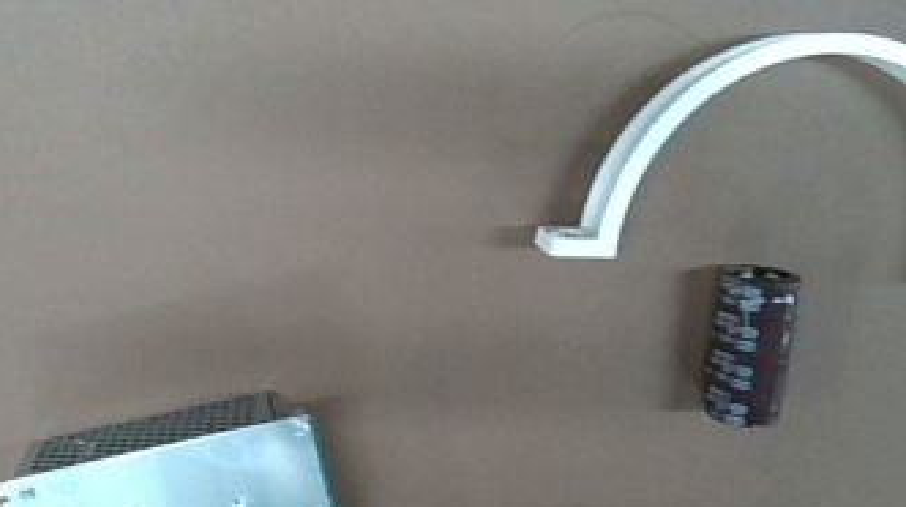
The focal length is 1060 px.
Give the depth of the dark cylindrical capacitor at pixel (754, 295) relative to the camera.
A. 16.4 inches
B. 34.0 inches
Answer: A. 16.4 inches
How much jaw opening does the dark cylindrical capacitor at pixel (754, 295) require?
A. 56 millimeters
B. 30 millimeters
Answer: B. 30 millimeters
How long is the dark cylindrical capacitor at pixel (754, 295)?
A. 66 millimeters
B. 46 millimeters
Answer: A. 66 millimeters
